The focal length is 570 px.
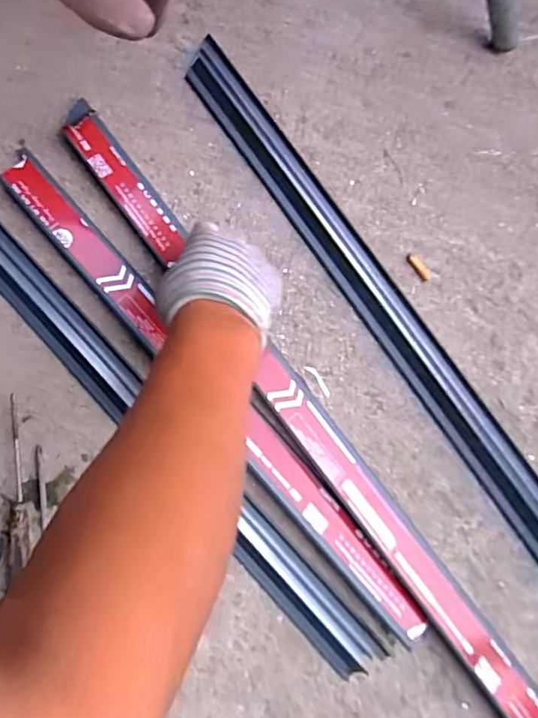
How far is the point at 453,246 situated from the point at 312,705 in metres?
0.46

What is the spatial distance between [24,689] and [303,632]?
45.4cm

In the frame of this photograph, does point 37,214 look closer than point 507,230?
Yes

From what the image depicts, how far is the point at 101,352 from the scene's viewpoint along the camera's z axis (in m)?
0.58

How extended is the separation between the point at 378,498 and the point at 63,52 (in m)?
0.56

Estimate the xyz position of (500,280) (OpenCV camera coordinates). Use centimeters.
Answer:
(24.0, -9.2, 64.4)

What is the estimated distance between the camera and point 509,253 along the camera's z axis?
2.120 feet

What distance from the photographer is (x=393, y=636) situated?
0.64 meters

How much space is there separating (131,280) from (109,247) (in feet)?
0.14

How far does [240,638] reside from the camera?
61.8 cm

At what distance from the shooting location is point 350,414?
0.63 meters

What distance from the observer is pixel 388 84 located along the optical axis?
61.5 centimetres

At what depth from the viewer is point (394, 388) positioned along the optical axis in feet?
2.07

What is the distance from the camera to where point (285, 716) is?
0.63m

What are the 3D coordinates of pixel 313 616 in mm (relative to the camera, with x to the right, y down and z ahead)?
(33, 225, 617)

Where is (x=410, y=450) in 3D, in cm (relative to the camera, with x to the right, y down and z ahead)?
(13.5, 7.9, 63.8)

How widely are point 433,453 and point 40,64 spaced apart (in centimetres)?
57.8

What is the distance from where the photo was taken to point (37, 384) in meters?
0.57

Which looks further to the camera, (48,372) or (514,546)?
(514,546)

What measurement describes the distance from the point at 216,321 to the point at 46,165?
0.32m
